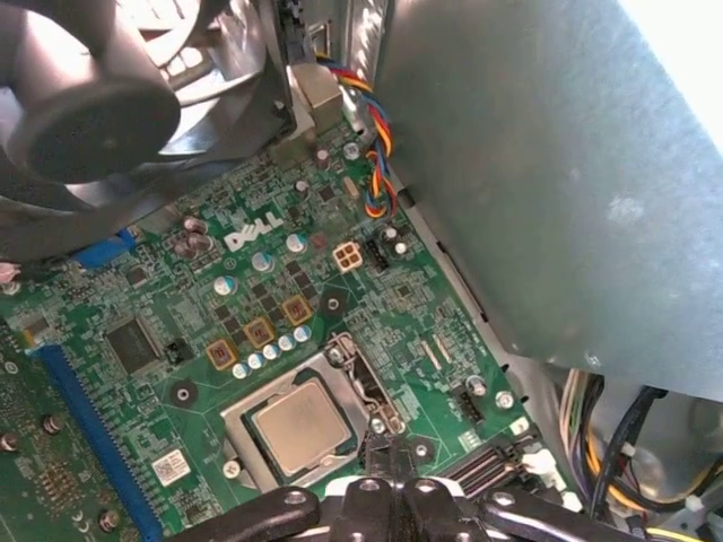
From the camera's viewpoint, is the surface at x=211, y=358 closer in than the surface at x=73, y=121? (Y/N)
N
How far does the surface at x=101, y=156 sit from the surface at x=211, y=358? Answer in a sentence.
As the crow flies, the surface at x=211, y=358 to the surface at x=101, y=156 is 10 centimeters.
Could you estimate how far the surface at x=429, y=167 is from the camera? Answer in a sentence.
From where the picture was taken, the surface at x=429, y=167 is about 18 centimeters away.
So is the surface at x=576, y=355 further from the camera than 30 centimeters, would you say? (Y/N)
N
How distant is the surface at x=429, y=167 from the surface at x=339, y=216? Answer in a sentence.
Taking depth into account, the surface at x=339, y=216 and the surface at x=429, y=167 are 5 centimeters apart.
